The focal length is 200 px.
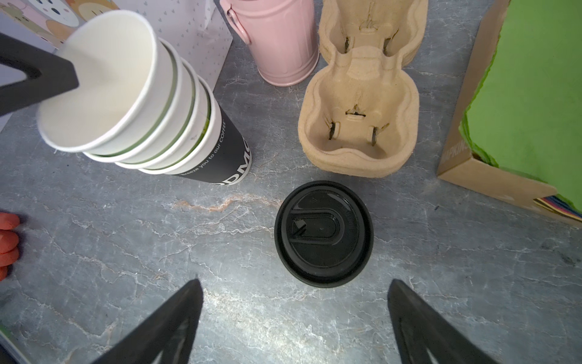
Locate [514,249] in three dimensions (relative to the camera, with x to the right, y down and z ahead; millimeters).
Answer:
(208, 66, 193)

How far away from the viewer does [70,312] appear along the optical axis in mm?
270

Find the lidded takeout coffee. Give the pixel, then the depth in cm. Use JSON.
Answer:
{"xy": [323, 233], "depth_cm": 17.9}

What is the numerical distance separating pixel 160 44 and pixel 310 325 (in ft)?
0.837

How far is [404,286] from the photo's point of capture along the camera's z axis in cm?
8.4

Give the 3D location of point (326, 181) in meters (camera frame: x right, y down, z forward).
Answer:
(0.031, 0.006, 0.203)

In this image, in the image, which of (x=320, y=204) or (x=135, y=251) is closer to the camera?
(x=320, y=204)

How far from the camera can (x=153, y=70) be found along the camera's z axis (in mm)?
112

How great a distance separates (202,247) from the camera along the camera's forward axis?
25.4 centimetres

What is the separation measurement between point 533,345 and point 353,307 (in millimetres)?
149

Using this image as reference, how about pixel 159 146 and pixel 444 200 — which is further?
pixel 444 200

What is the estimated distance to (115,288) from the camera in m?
0.264

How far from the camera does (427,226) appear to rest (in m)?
0.212

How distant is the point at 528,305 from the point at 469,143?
0.150 metres

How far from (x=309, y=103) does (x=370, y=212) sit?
0.418 feet

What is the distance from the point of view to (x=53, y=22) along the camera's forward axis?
0.222m

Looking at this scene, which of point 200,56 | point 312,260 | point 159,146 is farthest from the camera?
point 200,56

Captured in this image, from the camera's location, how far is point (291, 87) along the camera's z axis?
28.4cm
